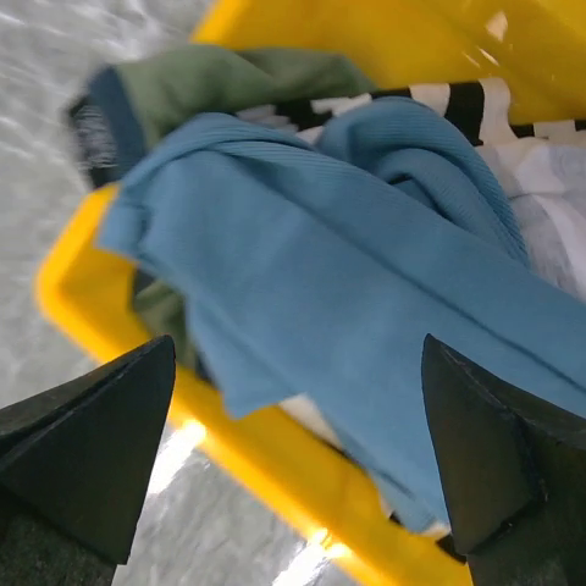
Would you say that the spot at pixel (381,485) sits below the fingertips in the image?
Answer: yes
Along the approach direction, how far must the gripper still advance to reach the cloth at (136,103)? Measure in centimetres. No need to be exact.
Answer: 10
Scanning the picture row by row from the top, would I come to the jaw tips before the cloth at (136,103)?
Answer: no
